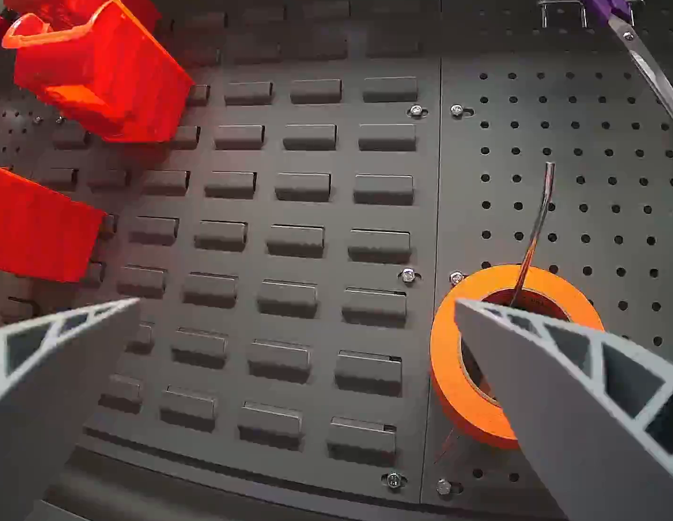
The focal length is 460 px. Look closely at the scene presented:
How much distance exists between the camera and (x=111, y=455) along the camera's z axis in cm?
39.7

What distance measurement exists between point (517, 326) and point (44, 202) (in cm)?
39.6

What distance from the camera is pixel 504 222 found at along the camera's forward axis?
376 mm

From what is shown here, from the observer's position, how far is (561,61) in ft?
1.294

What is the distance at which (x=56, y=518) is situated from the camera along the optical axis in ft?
1.189

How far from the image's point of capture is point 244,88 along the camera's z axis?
0.450 metres

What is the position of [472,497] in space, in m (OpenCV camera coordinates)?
(0.097, 0.171, 0.339)

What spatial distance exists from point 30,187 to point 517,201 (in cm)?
40.1

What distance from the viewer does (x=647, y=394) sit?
0.234 ft

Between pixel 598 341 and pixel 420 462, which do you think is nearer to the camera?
pixel 598 341

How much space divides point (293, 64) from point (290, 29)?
1.83 inches

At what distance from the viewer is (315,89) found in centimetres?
43.3

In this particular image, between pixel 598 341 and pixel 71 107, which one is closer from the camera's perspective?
pixel 598 341

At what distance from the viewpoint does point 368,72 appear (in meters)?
0.430

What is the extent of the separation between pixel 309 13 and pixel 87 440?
0.479m

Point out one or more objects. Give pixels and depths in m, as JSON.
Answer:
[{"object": "wall", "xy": [290, 190], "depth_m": 0.416}]

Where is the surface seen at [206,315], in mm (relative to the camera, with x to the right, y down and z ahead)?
(-114, 51, 408)

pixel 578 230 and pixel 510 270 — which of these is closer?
pixel 510 270
